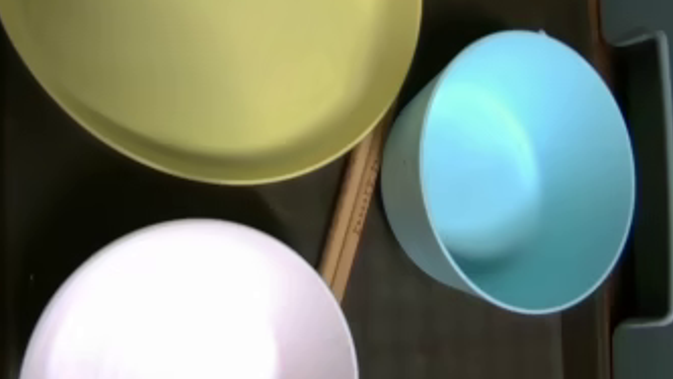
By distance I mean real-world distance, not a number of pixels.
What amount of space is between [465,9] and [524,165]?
0.083 m

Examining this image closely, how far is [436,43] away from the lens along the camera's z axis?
33.9 centimetres

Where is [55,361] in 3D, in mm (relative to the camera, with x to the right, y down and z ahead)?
(-94, 57, 205)

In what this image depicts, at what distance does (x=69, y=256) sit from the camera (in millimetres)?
237

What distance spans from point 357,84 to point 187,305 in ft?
0.401

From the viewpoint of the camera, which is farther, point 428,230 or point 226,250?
point 428,230

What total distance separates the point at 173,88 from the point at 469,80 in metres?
0.138

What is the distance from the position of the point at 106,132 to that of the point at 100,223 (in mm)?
36

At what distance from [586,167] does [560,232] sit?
32mm

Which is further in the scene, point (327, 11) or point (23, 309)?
point (327, 11)

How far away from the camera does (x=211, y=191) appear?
10.63 inches

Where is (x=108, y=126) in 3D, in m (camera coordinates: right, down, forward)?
(-0.087, -0.024, 0.242)

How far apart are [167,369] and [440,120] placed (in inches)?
6.78

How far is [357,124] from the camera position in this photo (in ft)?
0.942

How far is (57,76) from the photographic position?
0.236 m

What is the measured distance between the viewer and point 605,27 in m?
0.398

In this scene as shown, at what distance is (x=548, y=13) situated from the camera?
1.244 feet

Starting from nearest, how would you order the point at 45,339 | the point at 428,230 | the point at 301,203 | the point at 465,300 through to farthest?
the point at 45,339, the point at 428,230, the point at 301,203, the point at 465,300

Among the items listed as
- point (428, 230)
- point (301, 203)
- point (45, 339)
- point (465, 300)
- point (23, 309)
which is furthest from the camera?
point (465, 300)

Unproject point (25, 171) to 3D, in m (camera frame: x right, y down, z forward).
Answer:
(-0.116, -0.007, 0.233)

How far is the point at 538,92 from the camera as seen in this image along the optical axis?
32.9 cm

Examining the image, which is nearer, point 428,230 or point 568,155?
point 428,230

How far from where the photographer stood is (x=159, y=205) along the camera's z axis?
0.258 meters
